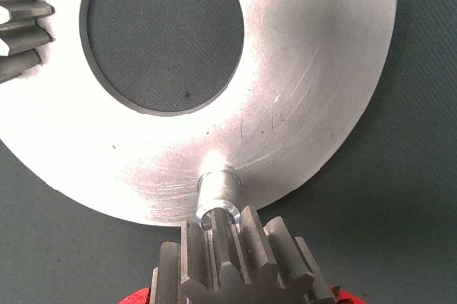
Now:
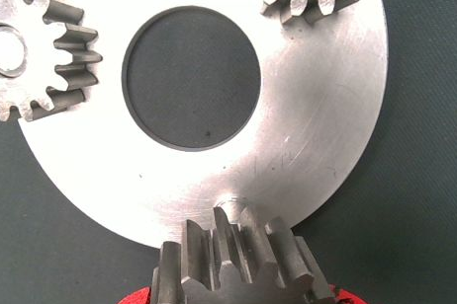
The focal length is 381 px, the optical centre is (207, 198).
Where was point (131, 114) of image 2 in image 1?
[96, 77]
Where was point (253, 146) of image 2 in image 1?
[239, 107]
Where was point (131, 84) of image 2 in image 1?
[93, 40]
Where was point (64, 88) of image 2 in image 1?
[5, 52]
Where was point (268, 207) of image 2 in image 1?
[258, 176]
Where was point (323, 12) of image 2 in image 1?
out of view
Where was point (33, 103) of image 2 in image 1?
out of view
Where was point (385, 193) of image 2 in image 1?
[389, 154]
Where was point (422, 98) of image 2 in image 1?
[436, 41]
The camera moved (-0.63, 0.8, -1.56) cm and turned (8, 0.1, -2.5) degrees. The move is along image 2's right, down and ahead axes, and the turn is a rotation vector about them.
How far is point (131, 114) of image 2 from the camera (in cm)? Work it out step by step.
Match in image 1: (96, 77)
Lens distortion: small
Without the rotation = (96, 77) rotated by (-8, -0.1, 2.5) degrees = (103, 129)
Disparity in x = 103 - 131 = -28 px
Pixels from centre = 103 - 207 = -104 px
Depth = (focal length · move right - pixels from centre · move ahead) / disparity = (381 · (-0.63) - (-104) · (-1.56)) / (-28) = (-240.03 - 162.24) / (-28) = -402.27 / (-28) = 14.4 cm
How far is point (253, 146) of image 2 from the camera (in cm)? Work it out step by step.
Match in image 1: (239, 107)
Lens distortion: small
Without the rotation = (239, 107) rotated by (-8, -0.1, 2.5) degrees = (240, 163)
Disparity in y = 163 - 146 = 17 px
Pixels from centre = 163 - 198 = -35 px
Depth = (focal length · move down - pixels from centre · move ahead) / disparity = (381 · 0.8 - (-35) · (-1.56)) / 17 = (304.8 - 54.6) / 17 = 250.2 / 17 = 14.7 cm
